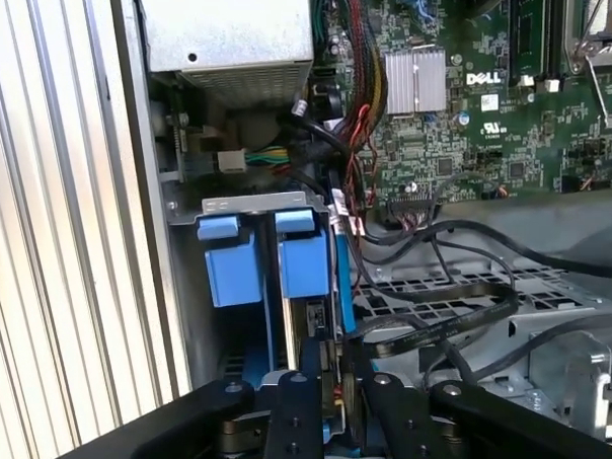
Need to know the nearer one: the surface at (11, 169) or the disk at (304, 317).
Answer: disk at (304, 317)
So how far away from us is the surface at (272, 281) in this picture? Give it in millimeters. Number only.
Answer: 200
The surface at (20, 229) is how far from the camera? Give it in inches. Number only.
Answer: 12.3
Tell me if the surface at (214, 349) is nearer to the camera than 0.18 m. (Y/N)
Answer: N
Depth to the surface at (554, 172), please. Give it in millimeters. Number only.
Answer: 323
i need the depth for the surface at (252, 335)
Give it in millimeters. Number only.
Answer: 288
